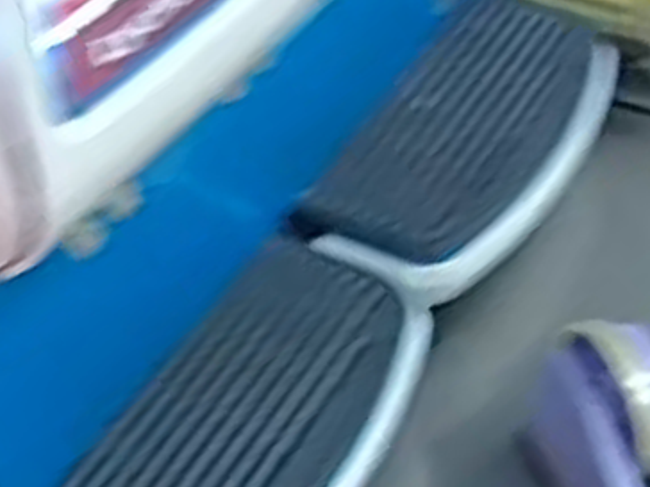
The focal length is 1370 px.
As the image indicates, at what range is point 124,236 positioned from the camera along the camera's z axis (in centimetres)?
81.3

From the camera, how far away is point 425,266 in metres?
0.79

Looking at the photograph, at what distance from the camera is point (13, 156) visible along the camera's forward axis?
38.2cm

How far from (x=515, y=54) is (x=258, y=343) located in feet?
0.95

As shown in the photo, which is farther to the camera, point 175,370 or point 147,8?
point 175,370

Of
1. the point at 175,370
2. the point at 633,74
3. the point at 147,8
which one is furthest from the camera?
the point at 633,74

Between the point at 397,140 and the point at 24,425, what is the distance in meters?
0.28

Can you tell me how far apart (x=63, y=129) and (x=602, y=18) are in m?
0.67

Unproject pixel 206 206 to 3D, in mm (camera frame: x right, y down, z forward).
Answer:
(-71, -23, 831)

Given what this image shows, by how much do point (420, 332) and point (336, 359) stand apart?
6.8cm

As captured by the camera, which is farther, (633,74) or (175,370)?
(633,74)

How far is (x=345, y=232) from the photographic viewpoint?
79.7 cm

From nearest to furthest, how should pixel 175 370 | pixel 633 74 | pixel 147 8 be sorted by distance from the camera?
pixel 147 8 < pixel 175 370 < pixel 633 74

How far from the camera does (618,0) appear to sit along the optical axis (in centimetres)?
102.1

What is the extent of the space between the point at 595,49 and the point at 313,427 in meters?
0.36

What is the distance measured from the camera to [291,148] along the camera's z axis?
83.6 centimetres

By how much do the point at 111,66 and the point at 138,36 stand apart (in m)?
0.01

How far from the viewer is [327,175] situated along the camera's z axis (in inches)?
32.48

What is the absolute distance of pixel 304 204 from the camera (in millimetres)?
809

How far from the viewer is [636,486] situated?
69.6 centimetres

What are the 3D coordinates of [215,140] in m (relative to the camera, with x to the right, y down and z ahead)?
(-0.065, -0.062, 0.822)

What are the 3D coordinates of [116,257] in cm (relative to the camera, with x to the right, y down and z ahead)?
(-12.2, 0.8, 80.7)
